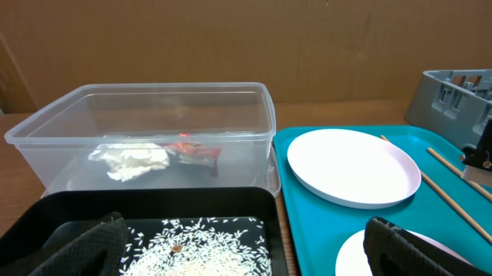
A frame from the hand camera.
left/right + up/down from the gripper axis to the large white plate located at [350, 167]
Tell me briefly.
The gripper should go 16.1 cm right and 13.7 cm down.
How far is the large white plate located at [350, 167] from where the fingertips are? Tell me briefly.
approx 33.1 cm
